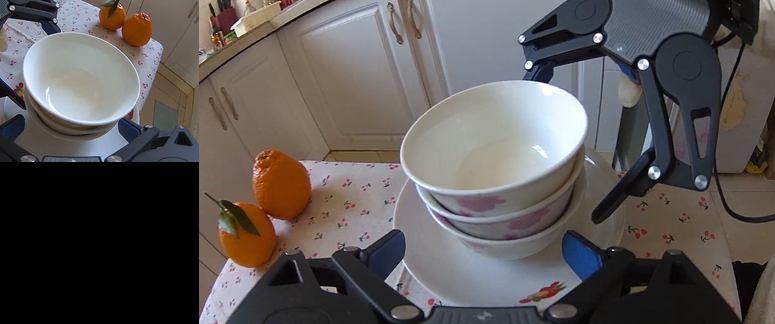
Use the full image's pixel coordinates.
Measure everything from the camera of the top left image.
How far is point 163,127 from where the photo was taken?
0.917 meters

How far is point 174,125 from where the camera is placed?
953mm

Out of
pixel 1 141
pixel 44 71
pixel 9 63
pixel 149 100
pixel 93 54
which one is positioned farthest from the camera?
pixel 149 100

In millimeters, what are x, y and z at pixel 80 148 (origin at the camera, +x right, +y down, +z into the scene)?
(-22, 92, 184)

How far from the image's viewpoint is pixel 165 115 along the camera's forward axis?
977 mm

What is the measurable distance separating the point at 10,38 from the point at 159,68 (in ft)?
3.855

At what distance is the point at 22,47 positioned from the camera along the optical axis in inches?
10.87

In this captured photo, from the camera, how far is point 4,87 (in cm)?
13.8

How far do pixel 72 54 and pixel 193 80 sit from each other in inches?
49.71

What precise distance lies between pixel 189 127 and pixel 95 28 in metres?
0.928

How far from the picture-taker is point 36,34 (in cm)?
31.2

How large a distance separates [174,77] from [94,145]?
1195 mm

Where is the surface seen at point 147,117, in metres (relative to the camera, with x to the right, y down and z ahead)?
(0.327, 0.238, 0.931)

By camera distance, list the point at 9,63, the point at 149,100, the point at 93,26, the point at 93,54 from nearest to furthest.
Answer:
the point at 93,54
the point at 9,63
the point at 93,26
the point at 149,100

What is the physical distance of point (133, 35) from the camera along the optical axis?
0.356 metres

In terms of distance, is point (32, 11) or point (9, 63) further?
point (9, 63)

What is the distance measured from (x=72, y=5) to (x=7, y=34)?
25.4 cm

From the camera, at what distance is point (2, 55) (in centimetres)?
24.7

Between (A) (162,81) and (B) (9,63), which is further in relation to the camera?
(A) (162,81)

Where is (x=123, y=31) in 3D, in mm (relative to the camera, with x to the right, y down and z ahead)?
(67, -130, 376)

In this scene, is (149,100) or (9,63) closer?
(9,63)

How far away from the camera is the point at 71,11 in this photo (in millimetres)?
418

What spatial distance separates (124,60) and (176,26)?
3.364ft
